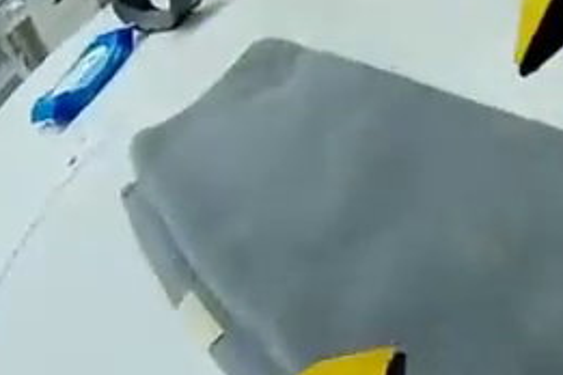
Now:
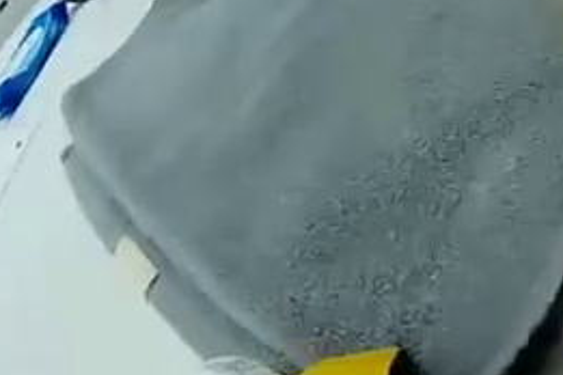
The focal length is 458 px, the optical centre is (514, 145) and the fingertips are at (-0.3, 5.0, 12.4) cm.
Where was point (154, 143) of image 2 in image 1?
[226, 212]
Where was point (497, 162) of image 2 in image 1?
[552, 278]
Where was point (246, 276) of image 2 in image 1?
[311, 346]
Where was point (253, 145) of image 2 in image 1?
[326, 235]
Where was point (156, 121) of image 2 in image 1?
[228, 191]
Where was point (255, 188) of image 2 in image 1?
[326, 274]
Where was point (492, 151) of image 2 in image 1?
[549, 269]
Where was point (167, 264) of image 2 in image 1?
[232, 324]
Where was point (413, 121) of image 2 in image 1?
[481, 238]
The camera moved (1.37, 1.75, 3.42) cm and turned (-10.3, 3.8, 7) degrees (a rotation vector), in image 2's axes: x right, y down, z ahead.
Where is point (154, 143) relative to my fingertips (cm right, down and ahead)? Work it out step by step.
Match in image 1: (226, 212)
Lens distortion: too large to triangulate
Estimated depth ~ 18.1 cm
Right of the camera ~ -18.5 cm
Down from the camera ~ -0.1 cm
Offset = (right, down, depth) - fingertips = (-18.5, -0.1, 18.1) - (-0.3, 5.0, 12.4) = (-18.2, -5.1, 5.7) cm
Would closing now pinch that exact spot? no
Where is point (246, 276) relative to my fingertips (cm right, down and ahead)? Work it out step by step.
Match in image 1: (311, 346)
Lens distortion: too large to triangulate
Estimated depth ~ 13.1 cm
Right of the camera ~ -9.0 cm
Down from the camera ~ 4.4 cm
Offset = (right, down, depth) - fingertips = (-9.0, 4.4, 13.1) - (-0.3, 5.0, 12.4) = (-8.7, -0.6, 0.7) cm
Would closing now pinch that exact spot? no
